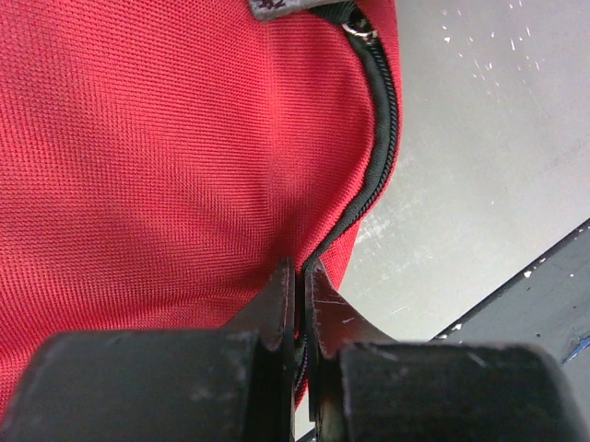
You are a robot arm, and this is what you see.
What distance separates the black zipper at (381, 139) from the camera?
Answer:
15.0 centimetres
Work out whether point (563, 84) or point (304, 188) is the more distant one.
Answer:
point (563, 84)
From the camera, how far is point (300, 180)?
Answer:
15.3 centimetres
